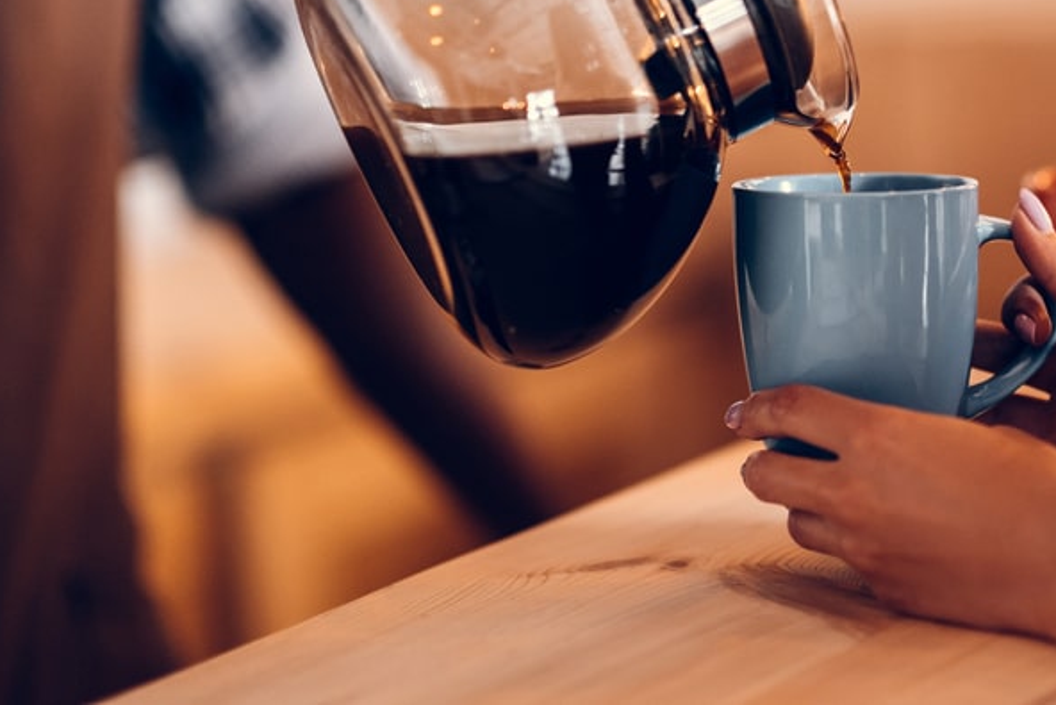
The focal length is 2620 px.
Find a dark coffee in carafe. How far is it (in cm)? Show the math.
Location: (546, 222)
Edges: (393, 225), (707, 211)
Apparent size = sqrt((707 - 393)^2 + (225 - 211)^2) = 314 px
Real size: about 10.4 cm
Distance from the camera = focal length * real size / apparent size = 2620 * 10.4 / 314 = 86.8 cm
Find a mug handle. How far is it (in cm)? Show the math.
Location: (1026, 356)
Edges: (998, 404), (1012, 223)
Apparent size = sqrt((1012 - 998)^2 + (404 - 223)^2) = 182 px
Real size: about 6.5 cm
Distance from the camera = focal length * real size / apparent size = 2620 * 6.5 / 182 = 93.6 cm
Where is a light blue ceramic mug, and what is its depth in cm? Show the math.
Location: (869, 290)
Edges: (737, 232), (1040, 364)
Apparent size = sqrt((1040 - 737)^2 + (364 - 232)^2) = 331 px
Real size: about 11.5 cm
Distance from the camera = focal length * real size / apparent size = 2620 * 11.5 / 331 = 91.0 cm
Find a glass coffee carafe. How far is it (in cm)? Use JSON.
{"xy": [566, 61], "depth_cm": 86.7}
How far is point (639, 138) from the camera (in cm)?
87.9
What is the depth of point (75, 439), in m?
1.422
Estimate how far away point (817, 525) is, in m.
0.887
